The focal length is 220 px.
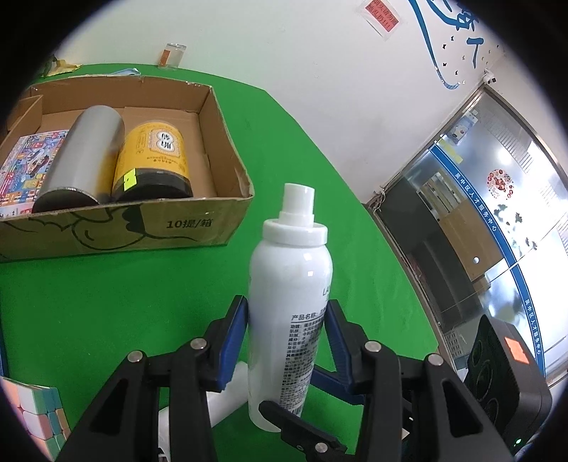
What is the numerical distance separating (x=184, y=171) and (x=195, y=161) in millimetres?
157

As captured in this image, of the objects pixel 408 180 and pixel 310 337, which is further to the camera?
pixel 408 180

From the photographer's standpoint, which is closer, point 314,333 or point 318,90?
point 314,333

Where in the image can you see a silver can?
(82, 160)

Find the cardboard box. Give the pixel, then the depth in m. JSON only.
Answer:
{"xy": [185, 227], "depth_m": 0.208}

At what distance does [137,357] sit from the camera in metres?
0.064

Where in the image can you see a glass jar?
(172, 55)

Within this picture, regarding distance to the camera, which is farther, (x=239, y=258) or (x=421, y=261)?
(x=421, y=261)

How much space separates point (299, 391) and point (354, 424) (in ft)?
0.632

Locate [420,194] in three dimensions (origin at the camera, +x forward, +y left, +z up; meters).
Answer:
(1.947, -1.419, 0.527)

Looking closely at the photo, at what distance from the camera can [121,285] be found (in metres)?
0.176

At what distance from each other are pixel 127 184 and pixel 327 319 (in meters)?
0.188

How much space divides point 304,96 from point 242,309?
1.234m

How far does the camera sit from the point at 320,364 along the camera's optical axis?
9.78 inches

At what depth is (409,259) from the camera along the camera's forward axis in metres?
2.117

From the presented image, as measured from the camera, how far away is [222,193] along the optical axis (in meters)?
0.289

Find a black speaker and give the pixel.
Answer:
(504, 377)

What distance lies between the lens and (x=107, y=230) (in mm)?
156

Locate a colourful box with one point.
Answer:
[25, 167]

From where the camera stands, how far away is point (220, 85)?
2.173 feet

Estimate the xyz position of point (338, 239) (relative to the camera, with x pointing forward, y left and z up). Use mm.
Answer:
(421, -106, 9)

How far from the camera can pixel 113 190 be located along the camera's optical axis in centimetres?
15.5

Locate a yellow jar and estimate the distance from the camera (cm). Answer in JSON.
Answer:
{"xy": [153, 160], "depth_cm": 16.8}
